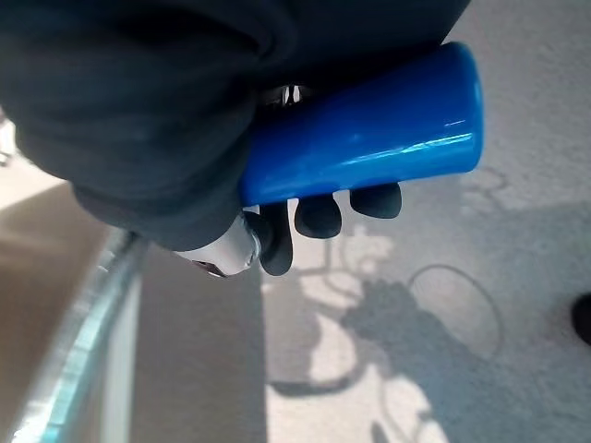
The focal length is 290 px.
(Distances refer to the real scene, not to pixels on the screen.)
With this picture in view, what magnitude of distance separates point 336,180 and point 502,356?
0.439 metres

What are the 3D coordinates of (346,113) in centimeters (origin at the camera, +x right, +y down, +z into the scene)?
(1.7, -3.2, 7.8)

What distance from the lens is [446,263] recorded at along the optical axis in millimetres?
422

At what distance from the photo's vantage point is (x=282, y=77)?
0.072 metres

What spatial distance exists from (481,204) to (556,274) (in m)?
0.133

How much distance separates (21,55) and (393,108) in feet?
0.234

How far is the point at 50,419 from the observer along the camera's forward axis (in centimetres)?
14.3

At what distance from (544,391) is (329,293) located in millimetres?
291

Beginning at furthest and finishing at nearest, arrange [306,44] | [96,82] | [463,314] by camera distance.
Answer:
[463,314] → [306,44] → [96,82]

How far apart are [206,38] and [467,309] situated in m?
0.466

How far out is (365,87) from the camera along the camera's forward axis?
0.252ft

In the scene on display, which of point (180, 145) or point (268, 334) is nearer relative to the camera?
point (180, 145)

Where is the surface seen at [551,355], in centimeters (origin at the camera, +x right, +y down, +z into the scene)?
(34.9, 15.6, 37.6)

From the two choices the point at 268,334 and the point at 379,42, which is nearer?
the point at 379,42

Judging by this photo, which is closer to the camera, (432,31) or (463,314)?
(432,31)

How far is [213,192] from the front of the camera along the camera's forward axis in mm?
66

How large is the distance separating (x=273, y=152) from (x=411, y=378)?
1.333 ft

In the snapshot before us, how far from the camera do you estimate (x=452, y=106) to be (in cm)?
6.8

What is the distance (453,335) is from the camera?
397 millimetres

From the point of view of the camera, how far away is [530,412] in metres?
0.360

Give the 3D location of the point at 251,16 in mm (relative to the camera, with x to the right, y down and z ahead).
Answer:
(-5, -36, 48)

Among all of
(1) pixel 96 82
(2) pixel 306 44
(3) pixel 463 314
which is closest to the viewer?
(1) pixel 96 82

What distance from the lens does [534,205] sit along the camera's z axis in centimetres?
42.7
